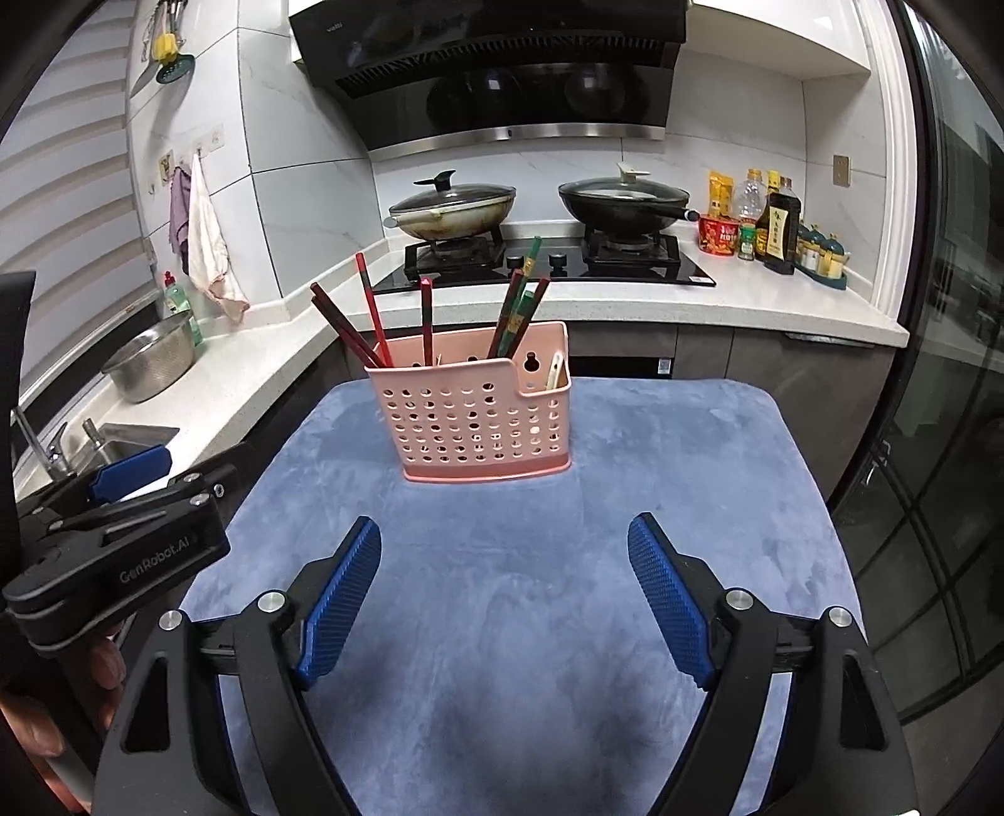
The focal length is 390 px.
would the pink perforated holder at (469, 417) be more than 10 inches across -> No.
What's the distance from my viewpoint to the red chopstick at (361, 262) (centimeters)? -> Its depth is about 34.9 centimeters.
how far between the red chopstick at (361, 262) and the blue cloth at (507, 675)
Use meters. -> Approximately 0.394 meters.
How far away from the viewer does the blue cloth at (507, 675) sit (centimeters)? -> It's roughly 25.0 centimeters from the lens.
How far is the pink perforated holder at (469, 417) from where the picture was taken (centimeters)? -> Close to 36.3 centimeters.
